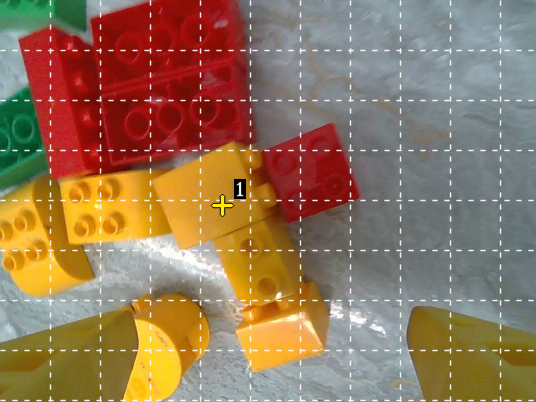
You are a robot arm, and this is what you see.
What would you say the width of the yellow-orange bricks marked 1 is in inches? I'd say 1.6 inches.
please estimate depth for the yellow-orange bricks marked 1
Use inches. Roughly 5.0 inches from the viewpoint.
